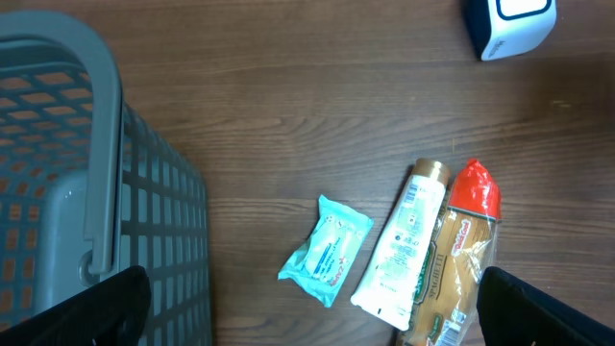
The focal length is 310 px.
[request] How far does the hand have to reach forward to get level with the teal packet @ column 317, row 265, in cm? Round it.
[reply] About 24 centimeters, forward only.
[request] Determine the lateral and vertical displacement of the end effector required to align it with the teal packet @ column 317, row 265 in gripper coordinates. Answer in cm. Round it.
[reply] To line the gripper up with the teal packet @ column 317, row 265 in its own frame, it should move 1 centimeter to the right and 21 centimeters down.
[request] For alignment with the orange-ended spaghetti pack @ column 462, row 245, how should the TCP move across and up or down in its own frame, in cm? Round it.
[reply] Go 19 centimeters to the right and 17 centimeters down.
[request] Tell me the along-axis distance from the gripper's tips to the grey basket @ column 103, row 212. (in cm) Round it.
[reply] 7 centimeters ahead.
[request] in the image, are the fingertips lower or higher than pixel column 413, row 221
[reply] The fingertips are lower in the image.
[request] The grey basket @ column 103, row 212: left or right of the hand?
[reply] Hmm, left.
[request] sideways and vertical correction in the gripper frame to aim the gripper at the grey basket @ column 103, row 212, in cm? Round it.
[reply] In the gripper frame, pointing the fingers straight at the grey basket @ column 103, row 212 calls for a shift of 11 centimeters to the left and 2 centimeters down.
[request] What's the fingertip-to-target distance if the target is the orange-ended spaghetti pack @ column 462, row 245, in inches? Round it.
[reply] 13 inches in a straight line.
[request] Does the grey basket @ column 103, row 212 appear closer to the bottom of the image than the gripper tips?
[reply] No.
